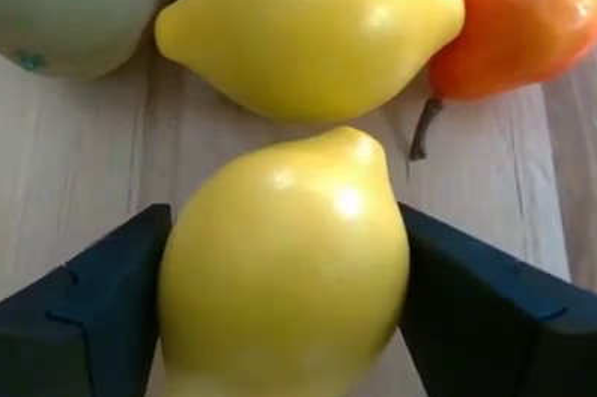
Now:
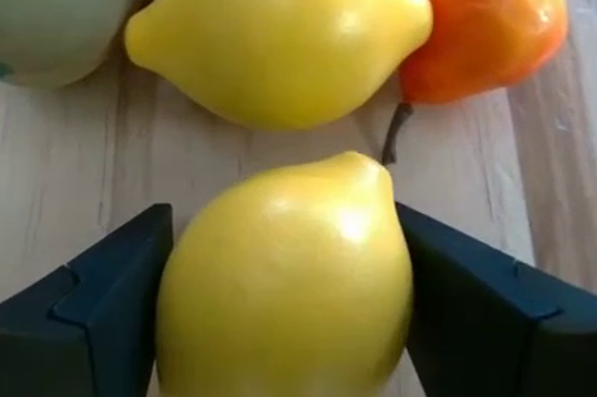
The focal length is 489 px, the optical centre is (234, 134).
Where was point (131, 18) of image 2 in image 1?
[161, 12]
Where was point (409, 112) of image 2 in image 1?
[439, 107]
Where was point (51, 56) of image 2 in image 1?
[84, 48]
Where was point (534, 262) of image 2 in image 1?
[564, 259]
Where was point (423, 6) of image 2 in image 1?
[455, 0]
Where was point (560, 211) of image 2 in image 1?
[595, 210]
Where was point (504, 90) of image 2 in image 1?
[539, 87]
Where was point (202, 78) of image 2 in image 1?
[230, 71]
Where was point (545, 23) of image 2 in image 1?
[584, 17]
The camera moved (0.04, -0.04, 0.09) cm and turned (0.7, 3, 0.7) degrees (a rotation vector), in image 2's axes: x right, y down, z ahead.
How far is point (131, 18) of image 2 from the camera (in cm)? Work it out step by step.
Same point in image 1: (161, 12)
Lens distortion: small
Corrected for the turn = (161, 12) rotated by (-0.7, -3, -0.7) degrees = (133, 18)
Parallax in x = 133 - 131 = 2 px, too small to triangulate
Estimated depth ≈ 10.5 cm
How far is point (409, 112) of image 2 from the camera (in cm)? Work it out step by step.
Same point in image 1: (439, 107)
Lens distortion: small
Corrected for the turn = (439, 107) rotated by (-0.7, -3, -0.7) degrees = (409, 111)
Parallax in y = 111 - 112 = -1 px, too small to triangulate
Estimated depth ≈ 11.6 cm
